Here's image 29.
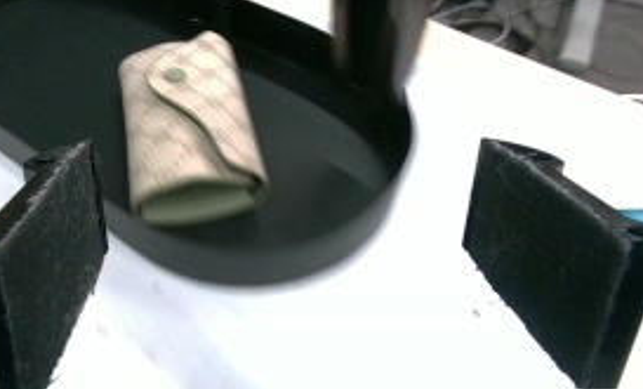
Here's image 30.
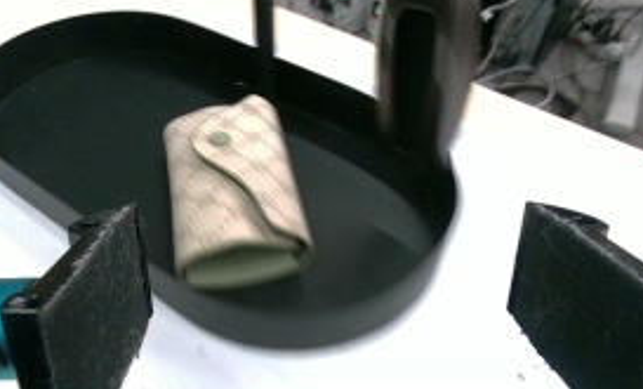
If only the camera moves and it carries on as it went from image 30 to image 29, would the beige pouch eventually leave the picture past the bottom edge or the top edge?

The top edge

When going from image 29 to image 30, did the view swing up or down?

Up

